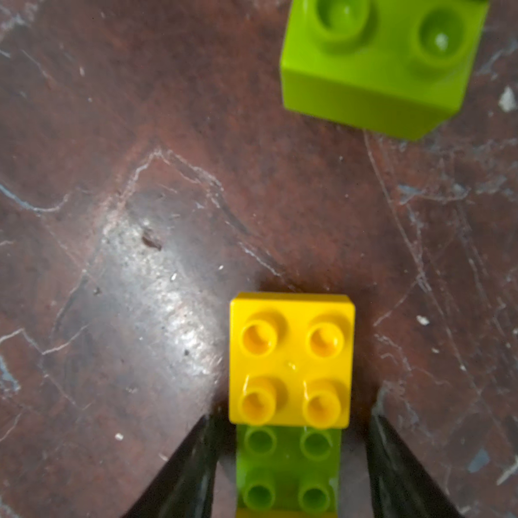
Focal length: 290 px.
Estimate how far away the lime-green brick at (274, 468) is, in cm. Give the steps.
True size ≈ 2.9 cm
Opposite edges: (236, 466), (338, 472)
Apparent size = √((338 − 236)² + (472 − 466)²) = 102 px
Distance = focal length × true size / apparent size = 290 × 2.9 / 102 = 8.2 cm
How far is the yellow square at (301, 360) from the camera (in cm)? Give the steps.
True size ≈ 3.1 cm
Opposite edges: (230, 358), (351, 362)
Apparent size = √((351 − 230)² + (362 − 358)²) = 121 px
Distance = focal length × true size / apparent size = 290 × 3.1 / 121 = 7.4 cm
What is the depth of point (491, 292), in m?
0.091
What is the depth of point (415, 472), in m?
0.069
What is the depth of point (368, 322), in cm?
9.3
